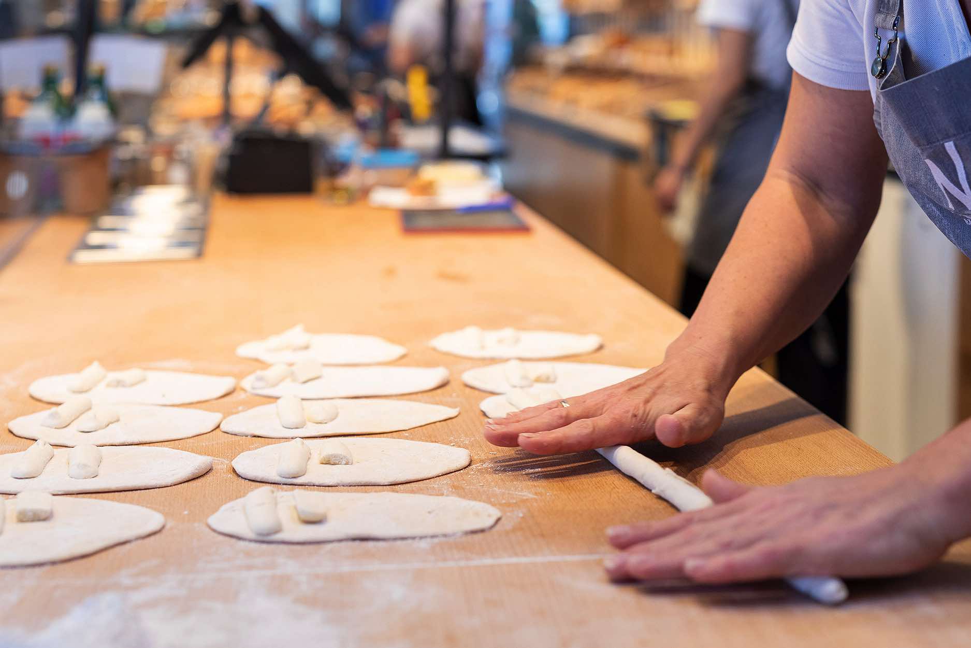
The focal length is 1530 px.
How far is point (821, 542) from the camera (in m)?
0.844
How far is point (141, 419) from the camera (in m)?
1.131
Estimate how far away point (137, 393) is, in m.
1.193
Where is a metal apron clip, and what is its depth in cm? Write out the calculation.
Location: (883, 57)
Opposite edges: (875, 78), (897, 14)
Span in pixels = sqrt((897 - 875)^2 + (78 - 14)^2) = 68 px
Physical span ≈ 4.5 cm
Depth = focal length * physical span / span in pixels = 1530 * 4.5 / 68 = 101.2 cm
